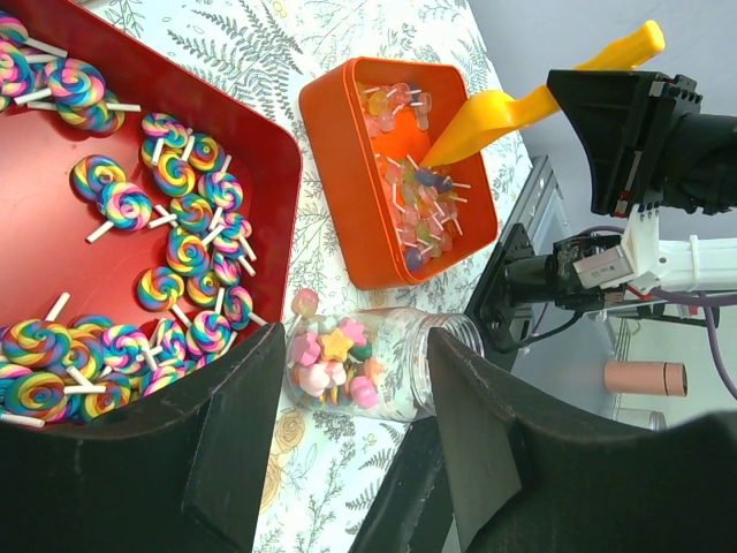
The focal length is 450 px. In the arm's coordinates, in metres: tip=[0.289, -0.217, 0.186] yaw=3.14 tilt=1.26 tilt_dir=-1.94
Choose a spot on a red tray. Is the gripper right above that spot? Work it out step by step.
Red tray: pixel (47, 221)
Where the gripper would land: (159, 352)
Offset right in the picture ~ -0.058 m
Offset up in the picture ~ 0.063 m
Picture right, in the arm's axes = (cos(yaw), sin(yaw)) = (cos(3.14), sin(3.14)) = (-1.000, 0.002)
Picture up, in the arm's axes = (-sin(yaw), cos(yaw)) = (-0.002, -1.000)
Move = offset right * picture right + offset up * picture up = -0.058 * (-1.000, 0.002) + 0.063 * (-0.002, -1.000) = (0.058, -0.063) m
Goal = tip + move = (0.289, -0.217) + (0.058, -0.063) = (0.347, -0.280) m
Distance to move = sqrt(0.058**2 + (-0.063)**2) = 0.086 m
Lined up (within 0.02 m)? 0.086 >= 0.02, so no
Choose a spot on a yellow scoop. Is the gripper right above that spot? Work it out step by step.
Yellow scoop: pixel (489, 114)
Where the gripper would land: (159, 352)
Offset right in the picture ~ 0.228 m
Offset up in the picture ~ 0.211 m
Picture right, in the arm's axes = (cos(yaw), sin(yaw)) = (cos(3.14), sin(3.14)) = (-1.000, 0.002)
Picture up, in the arm's axes = (-sin(yaw), cos(yaw)) = (-0.002, -1.000)
Move = offset right * picture right + offset up * picture up = 0.228 * (-1.000, 0.002) + 0.211 * (-0.002, -1.000) = (-0.228, -0.211) m
Goal = tip + move = (0.289, -0.217) + (-0.228, -0.211) = (0.061, -0.428) m
Distance to move = sqrt((-0.228)**2 + (-0.211)**2) = 0.311 m
Lined up (within 0.02 m)? 0.311 >= 0.02, so no
